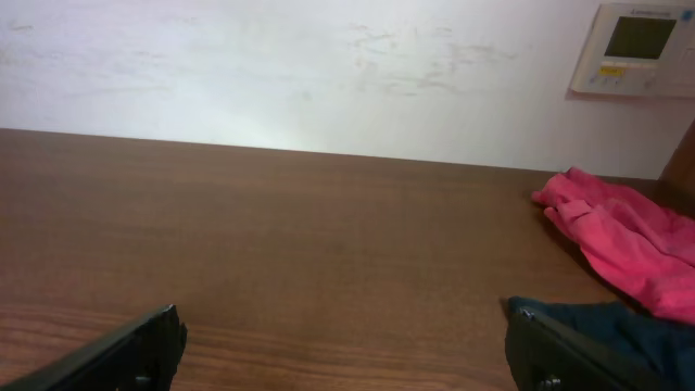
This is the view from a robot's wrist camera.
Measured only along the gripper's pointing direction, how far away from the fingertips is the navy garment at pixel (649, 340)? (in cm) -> 14.2
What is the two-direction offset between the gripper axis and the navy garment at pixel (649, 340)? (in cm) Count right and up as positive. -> [25.0, -15.7]
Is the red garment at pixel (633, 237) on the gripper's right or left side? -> right
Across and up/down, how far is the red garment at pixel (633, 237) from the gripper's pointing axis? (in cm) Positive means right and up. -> [32.9, -13.9]
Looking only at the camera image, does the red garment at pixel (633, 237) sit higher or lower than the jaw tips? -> higher
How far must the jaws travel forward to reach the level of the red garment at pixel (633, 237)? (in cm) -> 27.4
